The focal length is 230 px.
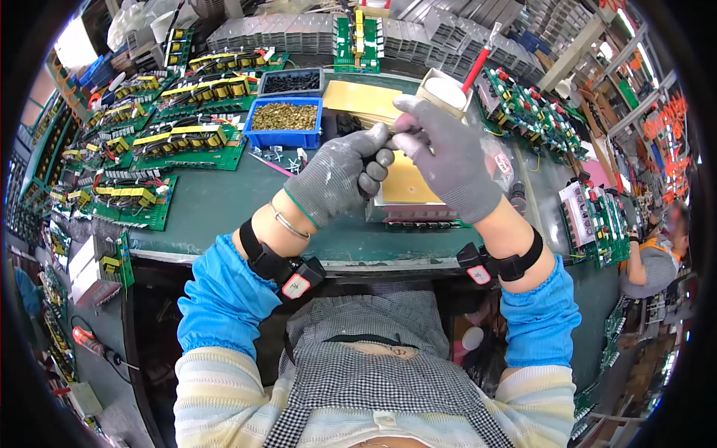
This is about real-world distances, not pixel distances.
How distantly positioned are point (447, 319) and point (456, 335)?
2.93 inches

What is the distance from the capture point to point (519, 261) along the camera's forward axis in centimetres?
21.3

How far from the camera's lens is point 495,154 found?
439 mm

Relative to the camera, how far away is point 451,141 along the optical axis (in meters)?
0.18

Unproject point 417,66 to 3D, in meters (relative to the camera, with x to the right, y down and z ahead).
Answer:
(0.187, -0.477, 0.573)

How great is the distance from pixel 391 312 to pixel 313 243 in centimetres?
24.8

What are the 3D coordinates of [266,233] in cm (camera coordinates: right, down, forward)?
(-9.9, 1.4, 23.9)

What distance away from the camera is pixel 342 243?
0.38 metres

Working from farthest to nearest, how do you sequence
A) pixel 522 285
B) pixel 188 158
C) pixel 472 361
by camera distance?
pixel 472 361 > pixel 188 158 > pixel 522 285

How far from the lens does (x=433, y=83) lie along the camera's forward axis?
399 millimetres

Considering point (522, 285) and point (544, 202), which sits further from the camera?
point (544, 202)

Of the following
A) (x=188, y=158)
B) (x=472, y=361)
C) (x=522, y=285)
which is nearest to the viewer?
(x=522, y=285)

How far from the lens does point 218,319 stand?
0.684 feet

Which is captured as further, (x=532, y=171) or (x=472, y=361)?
(x=472, y=361)

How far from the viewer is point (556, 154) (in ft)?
1.79

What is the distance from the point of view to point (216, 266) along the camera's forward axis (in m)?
0.22

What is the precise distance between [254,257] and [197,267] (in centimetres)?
8.5

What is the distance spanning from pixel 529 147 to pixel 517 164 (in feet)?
0.45

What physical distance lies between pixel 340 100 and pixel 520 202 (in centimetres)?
45.2

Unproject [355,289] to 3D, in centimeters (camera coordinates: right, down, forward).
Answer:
(-0.4, 16.8, 54.5)

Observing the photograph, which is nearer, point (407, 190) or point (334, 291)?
point (407, 190)

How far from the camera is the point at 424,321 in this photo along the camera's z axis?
0.48 meters

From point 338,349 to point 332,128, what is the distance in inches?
15.08
